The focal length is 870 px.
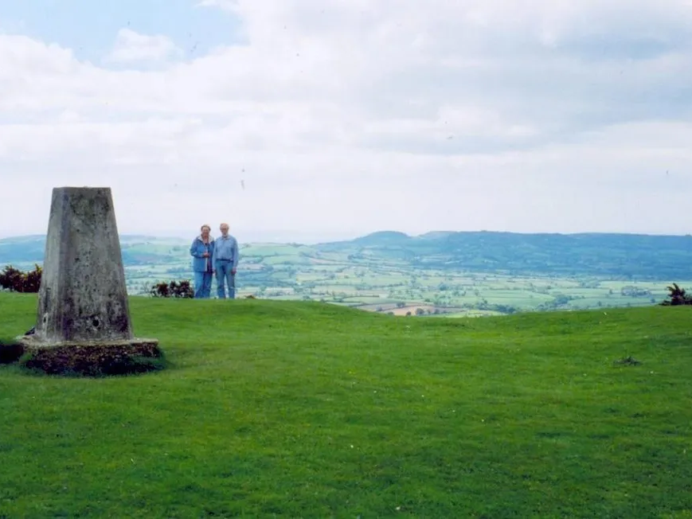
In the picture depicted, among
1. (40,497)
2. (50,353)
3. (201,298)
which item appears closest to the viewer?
(40,497)

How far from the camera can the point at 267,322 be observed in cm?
2777

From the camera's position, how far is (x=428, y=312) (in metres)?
62.2

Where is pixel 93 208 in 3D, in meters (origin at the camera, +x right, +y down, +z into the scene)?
(-5.55, -1.13, 18.97)

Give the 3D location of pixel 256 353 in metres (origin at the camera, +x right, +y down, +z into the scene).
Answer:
(-2.14, 2.26, 20.71)

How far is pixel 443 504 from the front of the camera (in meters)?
12.5

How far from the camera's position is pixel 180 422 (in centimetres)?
1502

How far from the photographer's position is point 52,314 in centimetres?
1856

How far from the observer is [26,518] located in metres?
11.4

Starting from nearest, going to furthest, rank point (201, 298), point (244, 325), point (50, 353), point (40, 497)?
point (40, 497), point (50, 353), point (244, 325), point (201, 298)

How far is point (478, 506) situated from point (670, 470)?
3.71 meters

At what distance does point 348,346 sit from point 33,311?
420 inches

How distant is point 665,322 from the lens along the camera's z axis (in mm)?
25980

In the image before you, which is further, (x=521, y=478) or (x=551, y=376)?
(x=551, y=376)

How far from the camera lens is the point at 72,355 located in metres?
18.2

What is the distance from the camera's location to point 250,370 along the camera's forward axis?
18582 mm

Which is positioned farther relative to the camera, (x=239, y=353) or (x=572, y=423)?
(x=239, y=353)

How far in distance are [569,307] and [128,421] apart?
59.7m

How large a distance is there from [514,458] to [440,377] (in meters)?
5.01

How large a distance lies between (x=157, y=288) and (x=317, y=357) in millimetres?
19467

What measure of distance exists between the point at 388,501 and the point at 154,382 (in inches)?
261

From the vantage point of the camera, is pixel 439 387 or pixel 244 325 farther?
pixel 244 325

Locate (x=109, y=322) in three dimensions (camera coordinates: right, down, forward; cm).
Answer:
(-517, 139, 1889)
